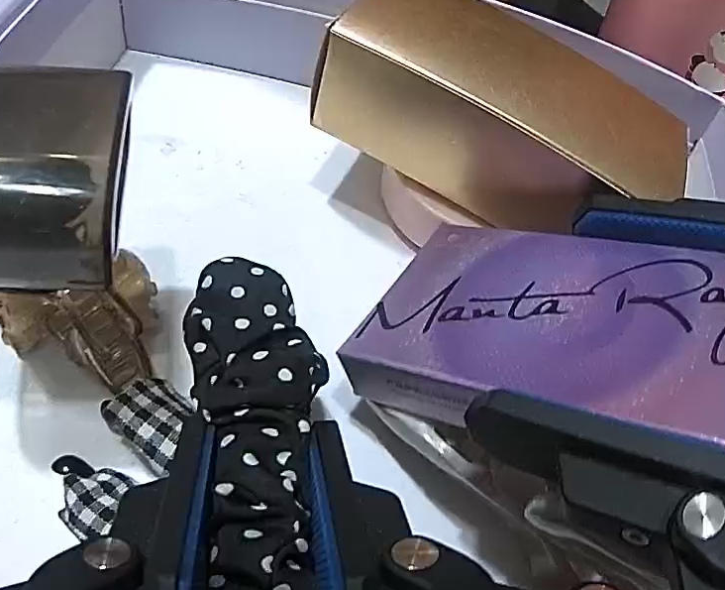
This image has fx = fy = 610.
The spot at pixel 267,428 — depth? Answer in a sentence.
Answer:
The depth of the spot at pixel 267,428 is 0.113 m.
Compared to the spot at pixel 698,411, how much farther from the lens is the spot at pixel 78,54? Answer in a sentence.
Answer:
The camera's distance to the spot at pixel 78,54 is greater than its distance to the spot at pixel 698,411 by 0.083 m.
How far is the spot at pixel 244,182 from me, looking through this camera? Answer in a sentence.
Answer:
Relative to the camera, the spot at pixel 244,182 sits at a depth of 0.188 m.
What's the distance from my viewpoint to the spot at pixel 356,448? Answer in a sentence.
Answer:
The spot at pixel 356,448 appears at a camera distance of 0.155 m.
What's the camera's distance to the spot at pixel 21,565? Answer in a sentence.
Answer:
The z-distance from the camera to the spot at pixel 21,565 is 0.121 m.
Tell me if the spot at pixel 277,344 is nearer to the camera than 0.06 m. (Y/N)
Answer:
N
